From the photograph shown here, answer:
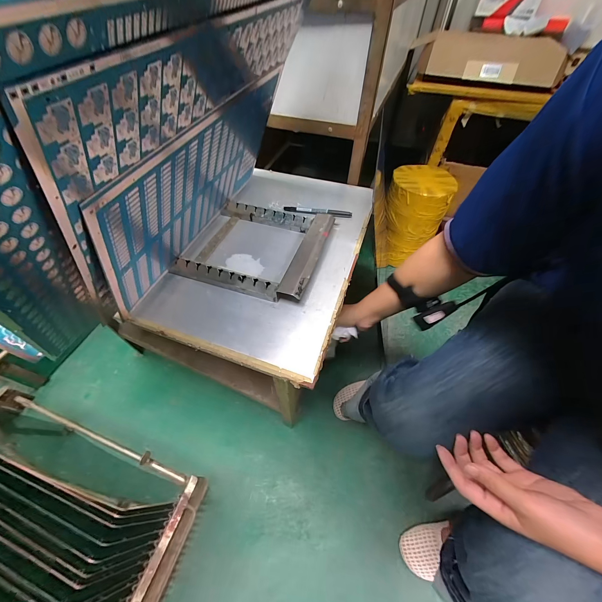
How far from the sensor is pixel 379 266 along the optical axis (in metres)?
1.12

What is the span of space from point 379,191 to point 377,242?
0.639 ft

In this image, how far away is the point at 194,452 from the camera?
68.6 centimetres

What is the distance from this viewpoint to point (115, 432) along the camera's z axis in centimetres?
72.6

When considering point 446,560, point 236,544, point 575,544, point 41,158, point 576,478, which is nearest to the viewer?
point 41,158

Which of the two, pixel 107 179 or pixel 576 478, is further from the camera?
pixel 576 478

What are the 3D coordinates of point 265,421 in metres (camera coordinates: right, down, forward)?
(-0.104, 0.348, 0.742)

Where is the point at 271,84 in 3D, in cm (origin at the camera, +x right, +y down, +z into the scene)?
(-4.3, -32.1, 37.9)

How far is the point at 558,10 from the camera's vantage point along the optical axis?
33.08 inches

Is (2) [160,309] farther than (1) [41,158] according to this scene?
Yes

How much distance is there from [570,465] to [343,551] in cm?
52.9

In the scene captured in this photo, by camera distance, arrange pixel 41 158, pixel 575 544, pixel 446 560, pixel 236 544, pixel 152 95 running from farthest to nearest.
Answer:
pixel 236 544, pixel 446 560, pixel 575 544, pixel 152 95, pixel 41 158

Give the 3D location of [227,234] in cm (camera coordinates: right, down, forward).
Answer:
(-13.6, -12.3, 47.6)

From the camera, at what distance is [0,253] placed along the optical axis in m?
0.14

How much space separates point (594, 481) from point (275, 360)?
0.38 m

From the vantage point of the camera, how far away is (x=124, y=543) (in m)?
0.36

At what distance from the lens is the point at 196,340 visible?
13.73 inches

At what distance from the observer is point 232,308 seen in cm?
38.4

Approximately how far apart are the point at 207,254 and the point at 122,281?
17.9 cm

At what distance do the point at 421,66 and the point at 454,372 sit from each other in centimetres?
113.1

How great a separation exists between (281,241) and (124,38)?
1.139 ft

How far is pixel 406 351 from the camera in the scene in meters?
0.87

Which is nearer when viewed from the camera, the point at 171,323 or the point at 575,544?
the point at 575,544
